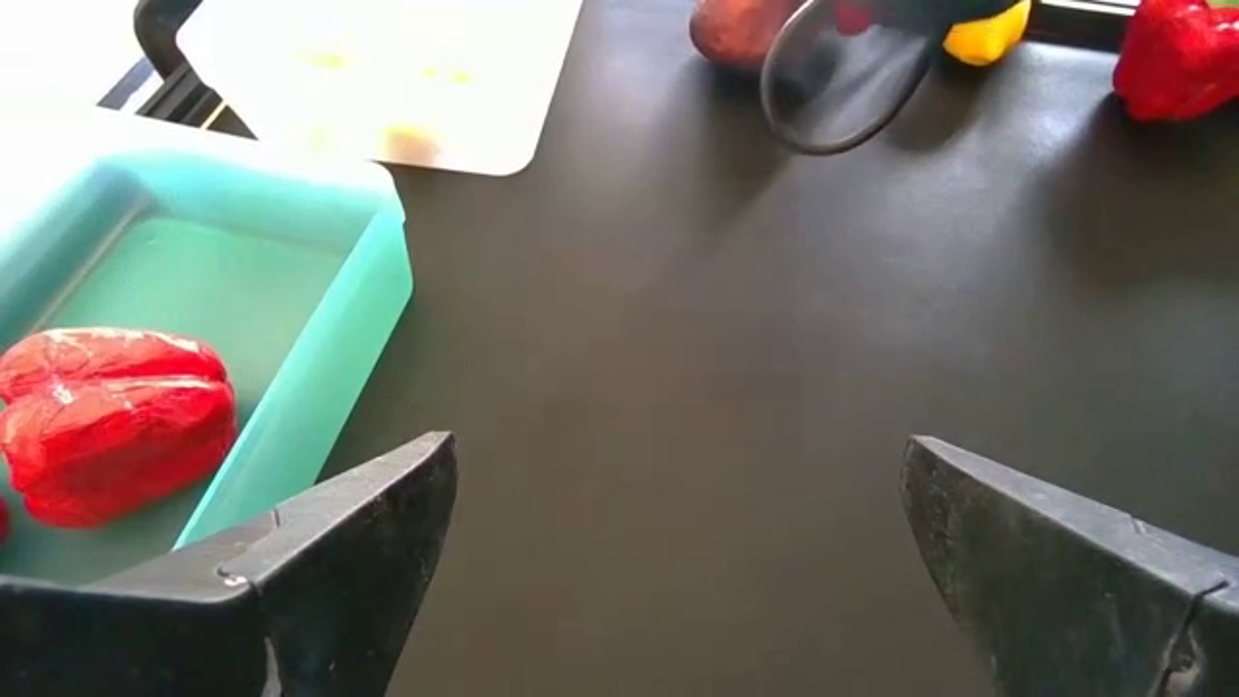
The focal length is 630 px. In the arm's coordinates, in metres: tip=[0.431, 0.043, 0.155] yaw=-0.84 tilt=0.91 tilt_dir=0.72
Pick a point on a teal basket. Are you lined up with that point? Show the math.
Teal basket: at (291, 291)
Spot straight below the gripper: (650, 620)
Error right in the picture: about -0.179 m
Error up in the picture: about 0.155 m
Picture right, in the arm's axes = (cos(yaw), sin(yaw)) = (cos(-0.84), sin(-0.84)) = (0.667, -0.745)
Picture up, in the arm's axes = (-sin(yaw), cos(yaw)) = (0.745, 0.667)
Move = error right * picture right + error up * picture up = -0.179 * (0.667, -0.745) + 0.155 * (0.745, 0.667) = (-0.004, 0.237) m
New position = tip + move = (0.431, 0.043) + (-0.004, 0.237) = (0.427, 0.280) m
Distance to move = sqrt((-0.004)^2 + 0.237^2) = 0.237 m
Lined up (within 0.02 m)? 0.237 >= 0.02, so no
